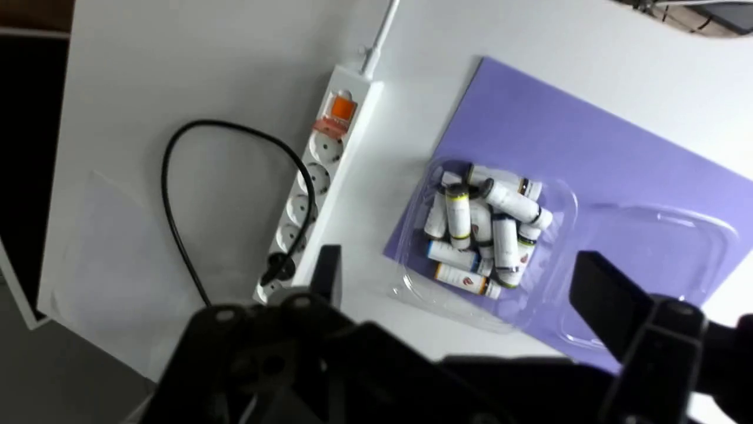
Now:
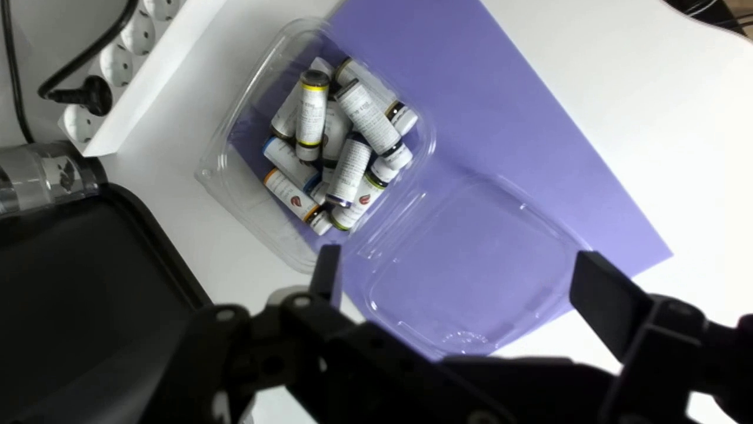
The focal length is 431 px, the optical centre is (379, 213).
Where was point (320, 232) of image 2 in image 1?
[495, 296]
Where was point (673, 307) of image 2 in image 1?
on the gripper
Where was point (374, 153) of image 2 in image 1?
[519, 222]
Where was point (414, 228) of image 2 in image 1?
[568, 264]
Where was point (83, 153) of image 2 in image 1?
hidden
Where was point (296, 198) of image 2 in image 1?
[467, 279]
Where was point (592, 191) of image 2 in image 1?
[705, 181]
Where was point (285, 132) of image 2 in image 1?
[439, 234]
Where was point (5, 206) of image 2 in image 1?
hidden
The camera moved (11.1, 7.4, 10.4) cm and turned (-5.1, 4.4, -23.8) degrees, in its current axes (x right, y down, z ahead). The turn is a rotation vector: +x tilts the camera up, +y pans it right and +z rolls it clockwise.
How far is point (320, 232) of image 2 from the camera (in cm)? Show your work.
Same point in image 1: (495, 296)
Lens distortion: small
Corrected for the turn = (495, 296) rotated by (5.1, -4.4, 23.8) degrees = (425, 289)
Disparity in x = 425 - 320 = 105 px
Pixels from centre = 425 - 379 = 46 px
Depth = (focal length · move right - pixels from centre · move ahead) / disparity = (431 · 11.1 - 46 · 10.4) / 105 = (4784.1 - 478.4) / 105 = 4305.7 / 105 = 41.0 cm
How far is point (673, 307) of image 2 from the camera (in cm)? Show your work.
Same point in image 1: it moves with the camera, so can't triangulate
Depth ≈ 11.6 cm
